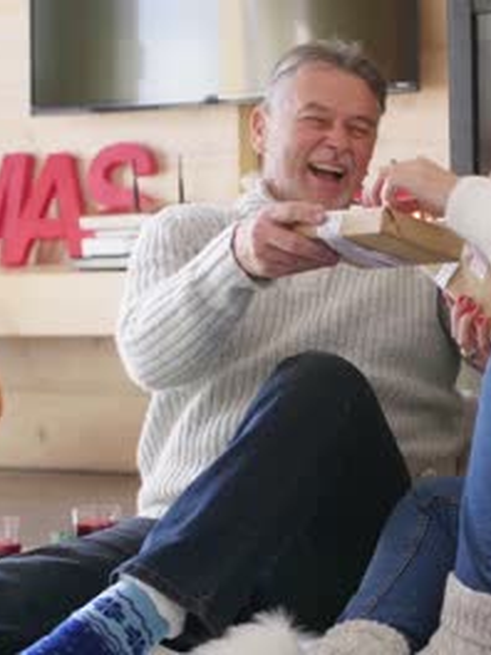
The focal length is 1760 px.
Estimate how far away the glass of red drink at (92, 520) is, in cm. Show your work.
Edge pixels: (70, 523), (121, 509)
True span: about 8.4 cm
Apparent span = sqrt((121 - 70)^2 + (523 - 509)^2) = 53 px
Distance = focal length * true span / apparent span = 1760 * 8.4 / 53 = 278.9 cm
